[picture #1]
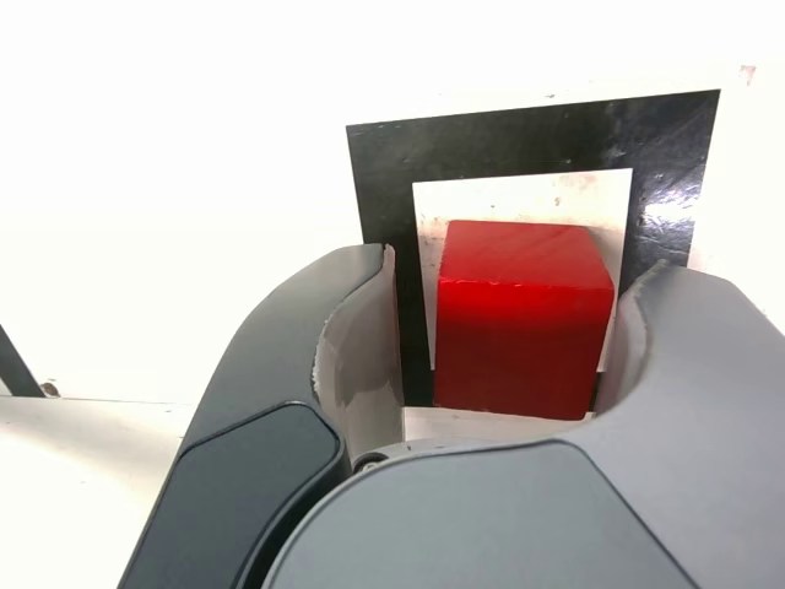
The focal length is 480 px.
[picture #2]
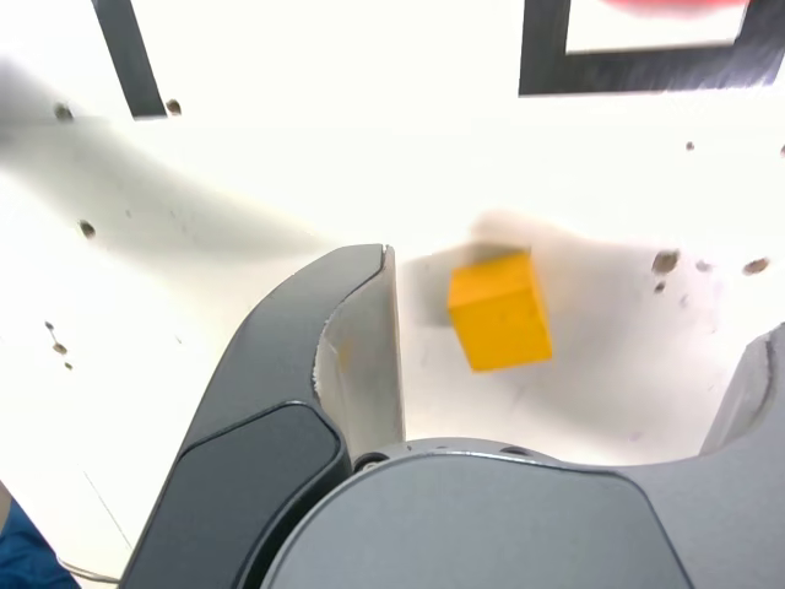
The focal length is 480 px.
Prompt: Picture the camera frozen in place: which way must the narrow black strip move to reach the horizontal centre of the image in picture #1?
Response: right

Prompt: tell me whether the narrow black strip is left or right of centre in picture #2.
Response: left

